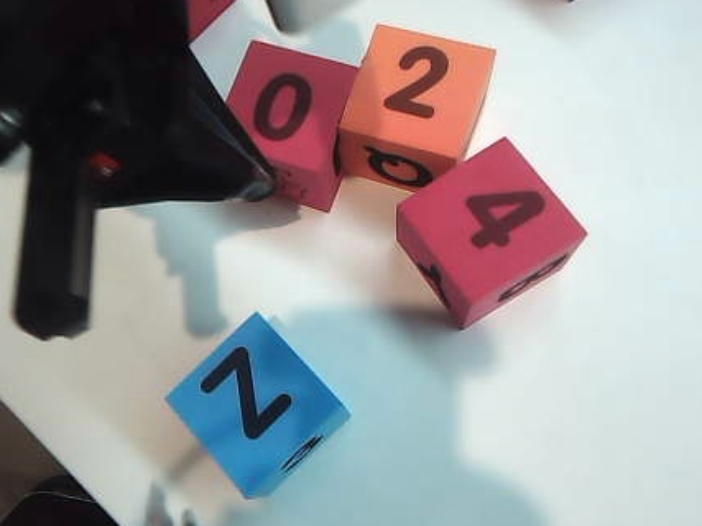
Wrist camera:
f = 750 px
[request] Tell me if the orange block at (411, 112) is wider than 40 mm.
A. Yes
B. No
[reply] A
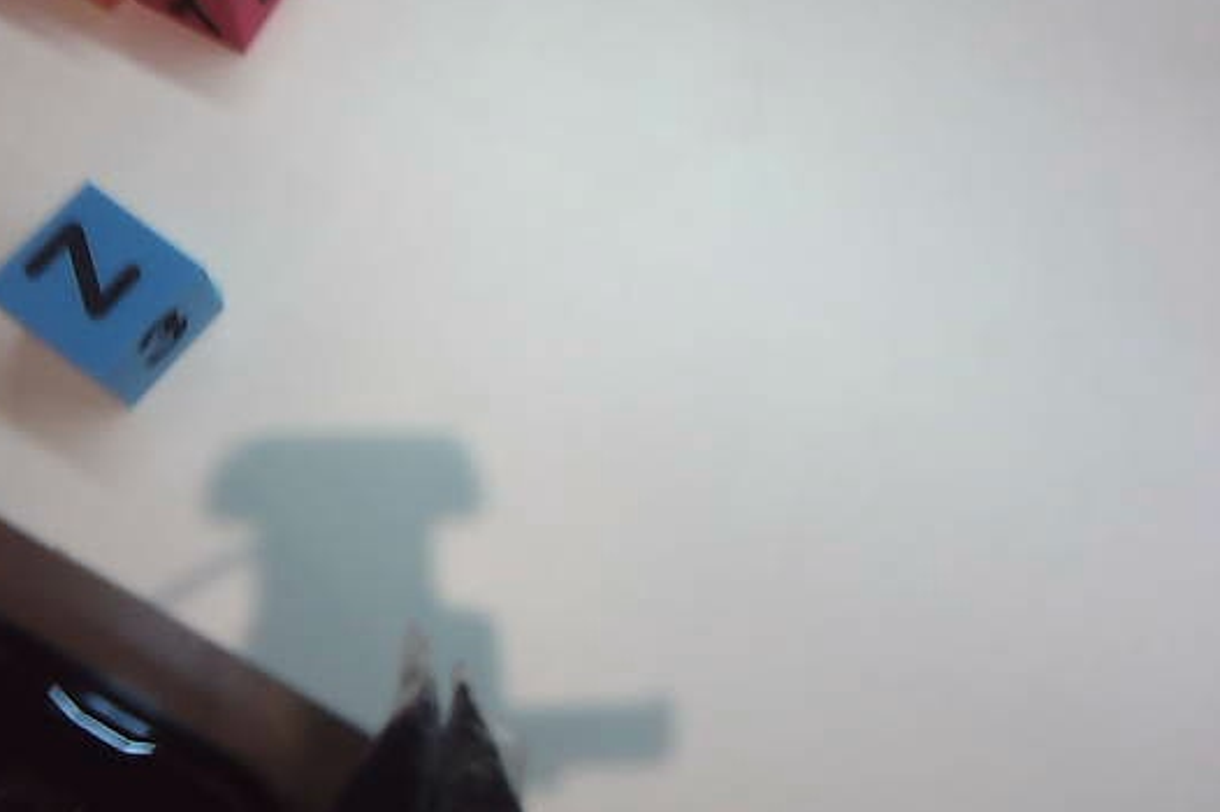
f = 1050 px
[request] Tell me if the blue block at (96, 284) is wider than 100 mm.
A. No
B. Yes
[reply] A
